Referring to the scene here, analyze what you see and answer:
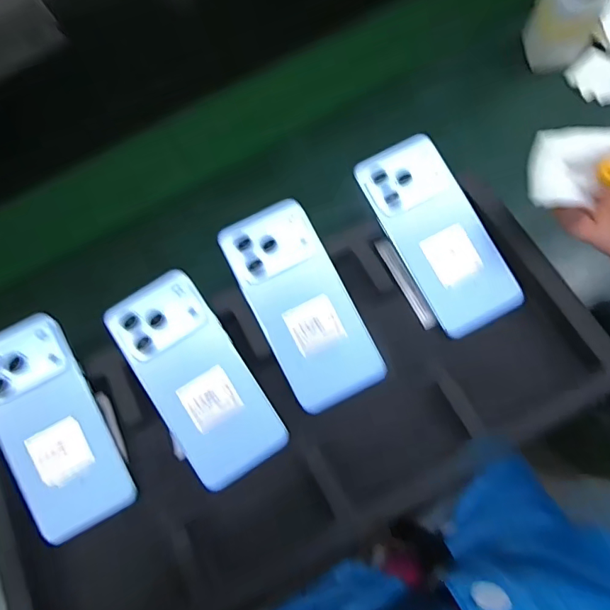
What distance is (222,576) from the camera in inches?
13.84

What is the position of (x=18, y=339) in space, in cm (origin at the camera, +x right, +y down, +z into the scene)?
(-22.7, 2.7, 36.3)

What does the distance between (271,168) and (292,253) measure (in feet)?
0.817

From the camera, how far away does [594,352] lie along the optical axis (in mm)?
347

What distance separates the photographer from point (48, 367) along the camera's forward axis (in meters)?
0.358

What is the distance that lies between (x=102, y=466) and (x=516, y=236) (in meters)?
0.383

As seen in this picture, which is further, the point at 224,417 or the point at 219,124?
the point at 219,124

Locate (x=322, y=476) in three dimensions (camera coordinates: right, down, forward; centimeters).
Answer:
(1.3, 12.3, 32.9)

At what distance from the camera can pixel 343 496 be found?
0.321 meters

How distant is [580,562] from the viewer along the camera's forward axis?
314 mm

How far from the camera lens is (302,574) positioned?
454 millimetres

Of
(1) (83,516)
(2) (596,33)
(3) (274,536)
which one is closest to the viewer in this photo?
(1) (83,516)

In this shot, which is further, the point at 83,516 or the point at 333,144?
the point at 333,144

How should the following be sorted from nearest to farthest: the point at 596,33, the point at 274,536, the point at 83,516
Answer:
the point at 83,516 → the point at 274,536 → the point at 596,33

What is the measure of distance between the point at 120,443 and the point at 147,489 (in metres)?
0.042

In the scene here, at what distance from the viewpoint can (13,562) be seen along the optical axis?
324 millimetres

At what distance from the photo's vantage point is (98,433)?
356 mm

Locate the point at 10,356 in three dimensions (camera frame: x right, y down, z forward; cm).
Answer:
(-23.1, 4.0, 35.8)

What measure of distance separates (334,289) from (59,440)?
0.798 ft

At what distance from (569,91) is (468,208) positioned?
244mm

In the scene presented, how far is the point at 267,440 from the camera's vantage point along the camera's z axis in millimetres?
355

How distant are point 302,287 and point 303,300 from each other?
1.1 centimetres

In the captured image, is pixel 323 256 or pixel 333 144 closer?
pixel 323 256
